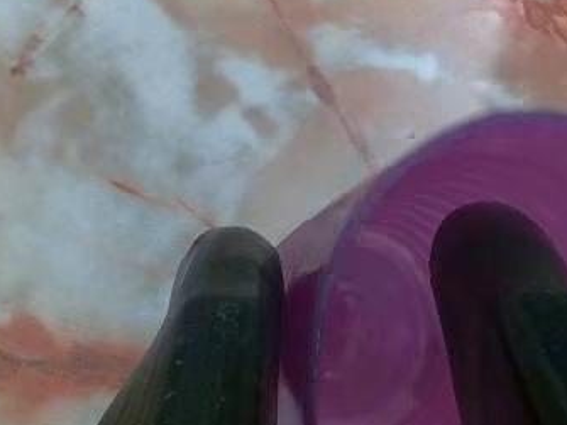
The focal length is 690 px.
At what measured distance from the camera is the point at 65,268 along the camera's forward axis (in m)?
0.180

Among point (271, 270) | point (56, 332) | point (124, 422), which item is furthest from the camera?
point (56, 332)

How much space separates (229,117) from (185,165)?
0.018m

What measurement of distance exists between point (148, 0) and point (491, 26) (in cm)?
10.3

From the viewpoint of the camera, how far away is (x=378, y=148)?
0.195 m

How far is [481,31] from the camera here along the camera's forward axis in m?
0.206

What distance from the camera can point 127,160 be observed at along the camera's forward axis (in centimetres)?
18.8

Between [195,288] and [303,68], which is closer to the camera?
[195,288]

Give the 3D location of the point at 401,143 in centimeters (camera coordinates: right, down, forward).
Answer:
(3.4, -2.0, 19.6)

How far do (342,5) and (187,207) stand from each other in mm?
76

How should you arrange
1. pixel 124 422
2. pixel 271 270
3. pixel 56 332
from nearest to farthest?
pixel 124 422, pixel 271 270, pixel 56 332

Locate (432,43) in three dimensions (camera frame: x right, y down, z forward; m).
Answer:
(0.045, -0.051, 0.204)

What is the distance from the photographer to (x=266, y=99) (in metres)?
0.195

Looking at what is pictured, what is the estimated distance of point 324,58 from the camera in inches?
7.84

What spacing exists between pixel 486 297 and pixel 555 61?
15.3 cm

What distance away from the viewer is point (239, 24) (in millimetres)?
199

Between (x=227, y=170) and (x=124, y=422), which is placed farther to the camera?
(x=227, y=170)

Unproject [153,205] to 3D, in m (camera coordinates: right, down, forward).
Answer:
(-0.035, -0.002, 0.185)

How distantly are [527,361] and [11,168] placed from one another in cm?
15.6

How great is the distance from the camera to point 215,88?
0.194 meters

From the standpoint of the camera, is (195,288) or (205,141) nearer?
(195,288)

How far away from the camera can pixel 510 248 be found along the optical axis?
85mm

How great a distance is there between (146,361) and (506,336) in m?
0.037
